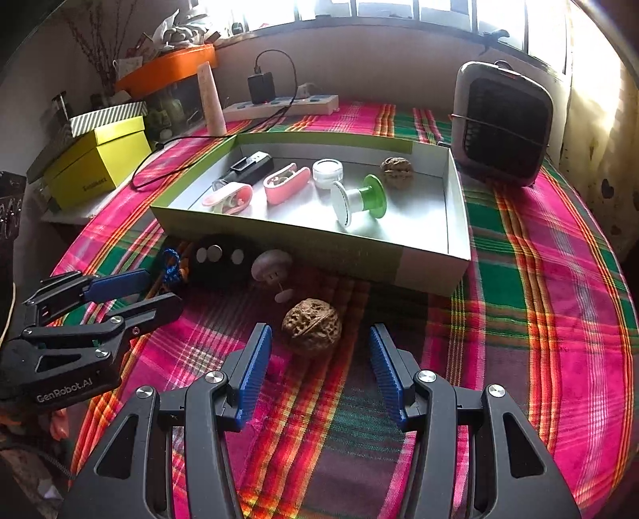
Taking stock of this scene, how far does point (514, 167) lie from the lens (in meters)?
0.187

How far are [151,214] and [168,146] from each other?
28.6 cm

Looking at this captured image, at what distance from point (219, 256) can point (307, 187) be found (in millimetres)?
114

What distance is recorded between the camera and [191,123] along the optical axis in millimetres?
483

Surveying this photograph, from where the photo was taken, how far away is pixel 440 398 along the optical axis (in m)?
0.064

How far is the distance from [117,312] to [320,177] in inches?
7.31

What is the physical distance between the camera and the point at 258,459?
89 mm

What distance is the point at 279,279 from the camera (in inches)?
5.59

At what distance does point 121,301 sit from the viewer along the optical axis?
0.158 m

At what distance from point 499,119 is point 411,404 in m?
0.268

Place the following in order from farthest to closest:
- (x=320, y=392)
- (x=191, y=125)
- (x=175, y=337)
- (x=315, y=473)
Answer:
1. (x=191, y=125)
2. (x=175, y=337)
3. (x=320, y=392)
4. (x=315, y=473)

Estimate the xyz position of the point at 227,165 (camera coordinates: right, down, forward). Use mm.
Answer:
(-106, -120, 258)

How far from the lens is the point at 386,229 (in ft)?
0.574

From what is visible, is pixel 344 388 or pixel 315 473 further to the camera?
pixel 344 388

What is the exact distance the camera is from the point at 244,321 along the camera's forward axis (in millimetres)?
140

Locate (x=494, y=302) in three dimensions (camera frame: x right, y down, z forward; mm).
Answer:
(114, 22, 128)

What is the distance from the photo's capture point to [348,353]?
0.402 ft

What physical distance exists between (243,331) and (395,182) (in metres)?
0.166

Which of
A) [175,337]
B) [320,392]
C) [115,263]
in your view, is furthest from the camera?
[115,263]

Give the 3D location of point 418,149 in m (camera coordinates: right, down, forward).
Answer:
(0.097, -0.114, 0.203)

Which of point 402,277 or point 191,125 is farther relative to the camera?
point 191,125

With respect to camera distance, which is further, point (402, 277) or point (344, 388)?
point (402, 277)

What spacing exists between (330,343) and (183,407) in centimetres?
7.2
